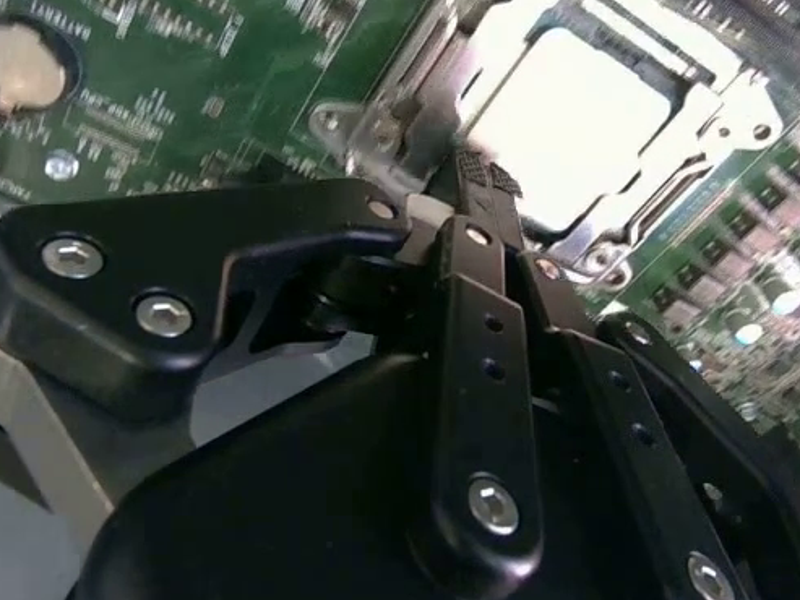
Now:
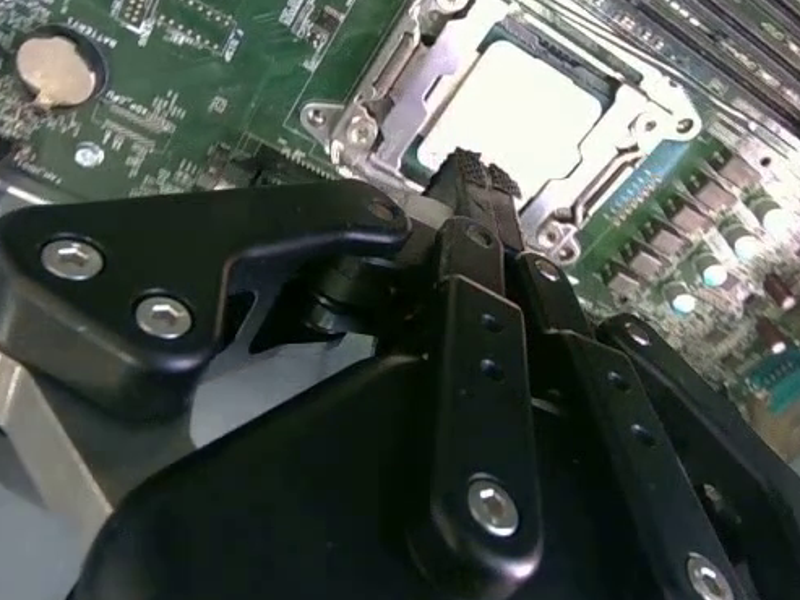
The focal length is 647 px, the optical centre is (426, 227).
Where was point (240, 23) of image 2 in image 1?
[239, 9]
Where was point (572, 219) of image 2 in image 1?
[624, 240]
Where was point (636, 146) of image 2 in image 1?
[704, 156]
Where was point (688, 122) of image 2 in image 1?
[765, 128]
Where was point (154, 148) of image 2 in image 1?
[138, 158]
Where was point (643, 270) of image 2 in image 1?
[702, 296]
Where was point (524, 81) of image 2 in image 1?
[579, 79]
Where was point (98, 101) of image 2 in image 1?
[70, 102]
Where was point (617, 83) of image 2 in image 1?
[686, 82]
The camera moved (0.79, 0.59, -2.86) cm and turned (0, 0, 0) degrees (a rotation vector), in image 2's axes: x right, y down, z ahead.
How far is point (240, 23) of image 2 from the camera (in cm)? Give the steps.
In image 1: (239, 9)
Lens distortion: small
With the camera's turn undone = (239, 9) rotated by (0, 0, 0) degrees = (239, 9)
Parallax in y = 9 - 23 = -14 px
Pixels from centre = 9 - 227 = -218 px
Depth = (focal length * move down - pixels from centre * move ahead) / parallax = (647 * 0.59 - (-218) * (-2.86)) / (-14) = (381.73 - 623.48) / (-14) = -241.75 / (-14) = 17.3 cm
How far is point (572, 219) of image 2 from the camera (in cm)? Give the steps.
In image 1: (624, 240)
Lens distortion: small
With the camera's turn undone = (624, 240) rotated by (0, 0, 0) degrees = (624, 240)
Parallax in x = 624 - 572 = 52 px
Pixels from centre = 624 - 426 = 198 px
Depth = (focal length * move right - pixels from centre * move ahead) / parallax = (647 * 0.79 - 198 * (-2.86)) / 52 = (511.13 - (-566.28)) / 52 = 1077.41 / 52 = 20.7 cm
